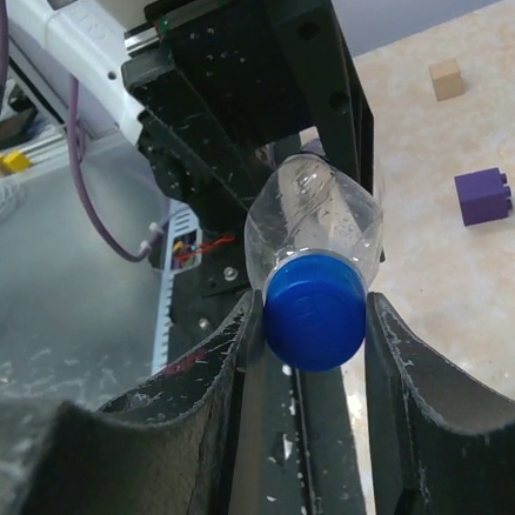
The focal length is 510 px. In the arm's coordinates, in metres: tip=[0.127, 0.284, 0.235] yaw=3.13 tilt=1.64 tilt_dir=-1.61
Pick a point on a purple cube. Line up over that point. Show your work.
Purple cube: at (483, 196)
Where the gripper would land: (319, 306)
Gap right in the image ≈ 0.079 m
Gap up in the image ≈ 0.228 m
Image right, in the arm's axes = (cos(yaw), sin(yaw)) = (cos(3.13), sin(3.13)) = (-1.000, 0.012)
Image up, in the arm's axes = (-sin(yaw), cos(yaw)) = (-0.012, -1.000)
Move = gap right · image right + gap up · image up = 0.079 · (-1.000, 0.012) + 0.228 · (-0.012, -1.000) = (-0.082, -0.227) m
Goal = tip + move = (0.127, 0.284) + (-0.082, -0.227) = (0.045, 0.057) m
Distance to move = √((-0.082)² + (-0.227)²) = 0.241 m
Already lined up (within 0.02 m)? 0.241 ≥ 0.02, so no
